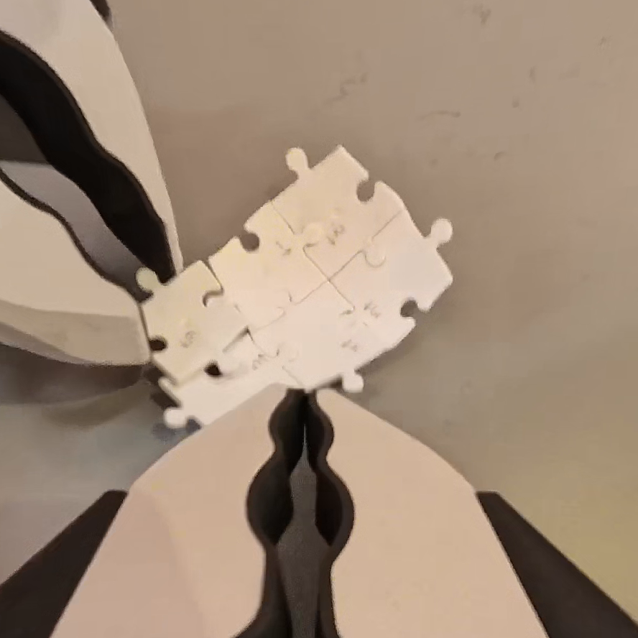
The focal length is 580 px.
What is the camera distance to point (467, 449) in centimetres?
15.5

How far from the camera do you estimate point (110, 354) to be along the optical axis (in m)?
0.135

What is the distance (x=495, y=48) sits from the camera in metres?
0.215

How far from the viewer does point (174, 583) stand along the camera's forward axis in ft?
0.233

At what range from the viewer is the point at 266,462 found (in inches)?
3.81

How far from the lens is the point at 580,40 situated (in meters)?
0.216

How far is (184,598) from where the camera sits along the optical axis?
69 mm

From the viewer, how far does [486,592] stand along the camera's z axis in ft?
0.233

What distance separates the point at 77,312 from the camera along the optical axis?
120mm
